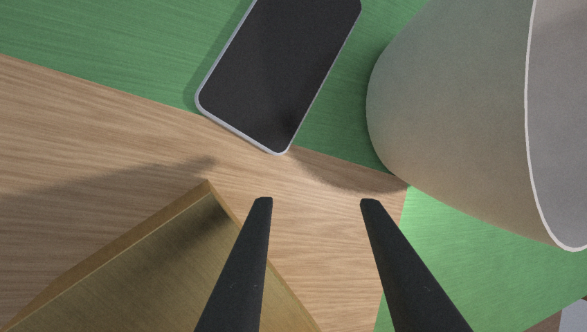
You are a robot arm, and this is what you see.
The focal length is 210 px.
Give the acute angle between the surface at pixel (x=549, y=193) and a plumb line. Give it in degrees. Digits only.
9
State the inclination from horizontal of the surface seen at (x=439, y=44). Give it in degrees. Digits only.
80
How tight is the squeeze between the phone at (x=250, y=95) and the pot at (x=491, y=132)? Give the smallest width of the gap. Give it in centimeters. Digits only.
3.2
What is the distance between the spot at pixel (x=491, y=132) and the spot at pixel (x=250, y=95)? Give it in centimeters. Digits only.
12.7
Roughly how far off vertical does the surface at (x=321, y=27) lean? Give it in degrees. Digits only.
90
